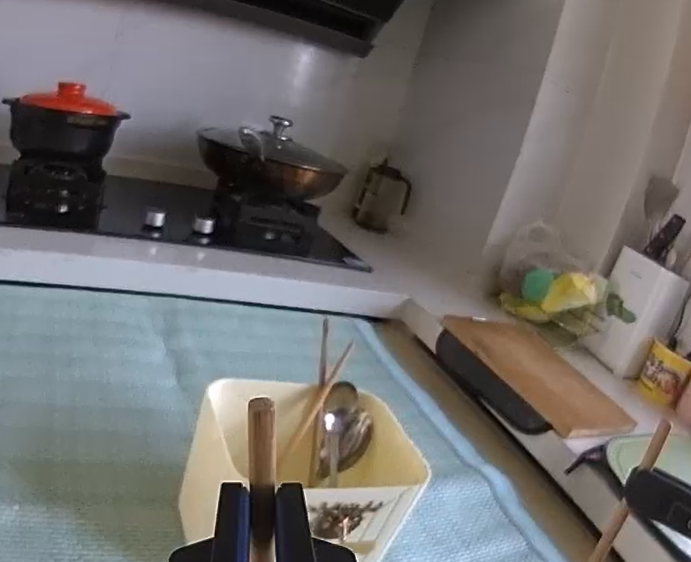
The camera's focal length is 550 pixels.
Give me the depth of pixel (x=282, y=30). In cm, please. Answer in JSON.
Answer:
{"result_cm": 121}
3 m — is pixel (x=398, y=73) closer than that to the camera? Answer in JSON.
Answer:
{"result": true}
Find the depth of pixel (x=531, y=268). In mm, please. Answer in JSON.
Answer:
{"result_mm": 1130}
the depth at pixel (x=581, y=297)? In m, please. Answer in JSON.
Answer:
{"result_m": 1.04}
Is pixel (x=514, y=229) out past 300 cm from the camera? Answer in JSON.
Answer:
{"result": false}
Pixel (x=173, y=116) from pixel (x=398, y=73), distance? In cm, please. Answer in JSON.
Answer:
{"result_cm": 64}
